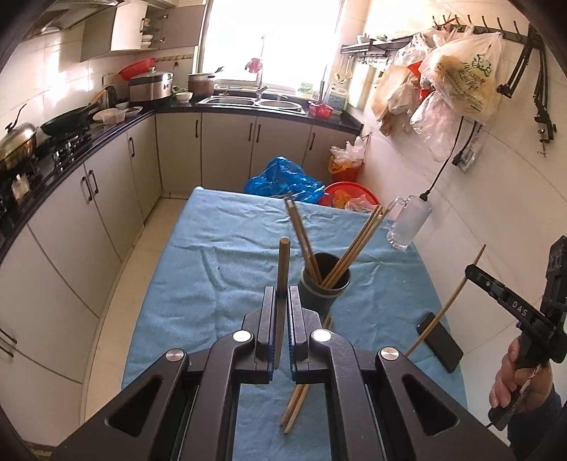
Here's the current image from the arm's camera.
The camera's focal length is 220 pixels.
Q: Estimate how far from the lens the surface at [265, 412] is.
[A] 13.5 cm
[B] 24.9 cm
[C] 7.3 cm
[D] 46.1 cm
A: [B] 24.9 cm
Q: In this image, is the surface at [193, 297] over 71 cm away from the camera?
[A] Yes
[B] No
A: [B] No
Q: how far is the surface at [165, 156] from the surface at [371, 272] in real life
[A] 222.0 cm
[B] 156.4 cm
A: [B] 156.4 cm
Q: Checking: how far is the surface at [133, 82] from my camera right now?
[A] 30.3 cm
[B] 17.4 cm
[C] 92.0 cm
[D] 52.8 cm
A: [C] 92.0 cm
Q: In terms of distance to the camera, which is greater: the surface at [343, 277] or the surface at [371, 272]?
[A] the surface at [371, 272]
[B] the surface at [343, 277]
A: [A] the surface at [371, 272]
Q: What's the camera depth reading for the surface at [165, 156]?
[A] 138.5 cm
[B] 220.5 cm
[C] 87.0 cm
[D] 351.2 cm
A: [A] 138.5 cm
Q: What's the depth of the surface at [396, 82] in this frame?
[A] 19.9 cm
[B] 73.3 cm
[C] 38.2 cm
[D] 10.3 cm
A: [B] 73.3 cm
